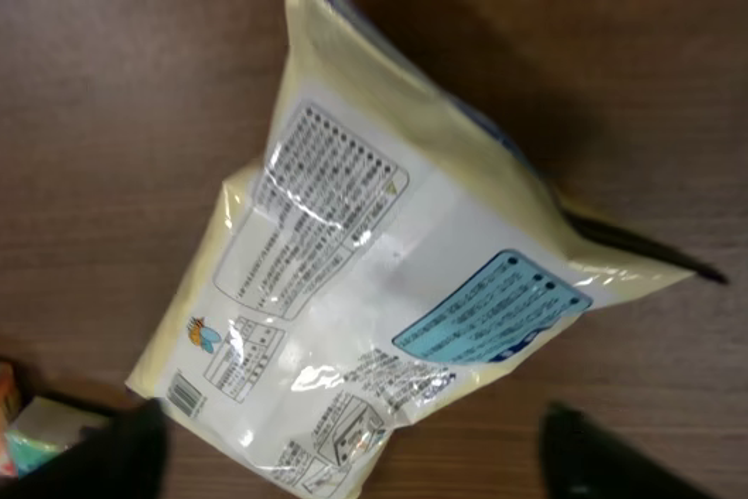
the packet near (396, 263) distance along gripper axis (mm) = 48
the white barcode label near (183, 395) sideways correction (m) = 0.069 left
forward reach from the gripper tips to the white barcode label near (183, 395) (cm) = 7.2
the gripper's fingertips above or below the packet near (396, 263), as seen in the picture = below
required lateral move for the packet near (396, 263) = right
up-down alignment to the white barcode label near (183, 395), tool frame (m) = 0.058 down
